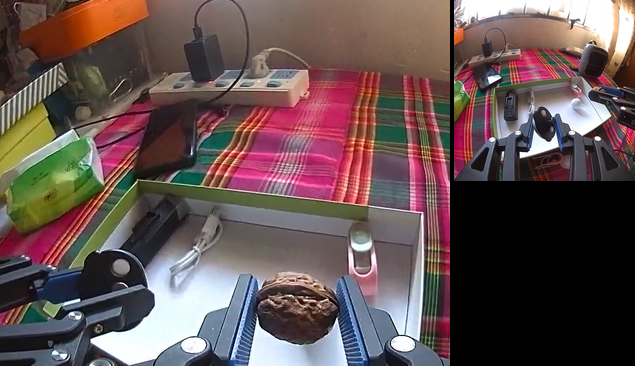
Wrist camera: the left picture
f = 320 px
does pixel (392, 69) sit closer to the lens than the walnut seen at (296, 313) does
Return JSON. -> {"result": false}
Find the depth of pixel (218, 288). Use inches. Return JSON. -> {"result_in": 8.6}
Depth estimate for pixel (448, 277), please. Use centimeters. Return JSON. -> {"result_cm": 16.9}
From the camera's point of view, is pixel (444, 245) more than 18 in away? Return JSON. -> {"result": false}
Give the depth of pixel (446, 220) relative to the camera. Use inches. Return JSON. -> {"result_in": 8.1}
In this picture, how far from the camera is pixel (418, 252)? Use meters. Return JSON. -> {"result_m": 0.169}
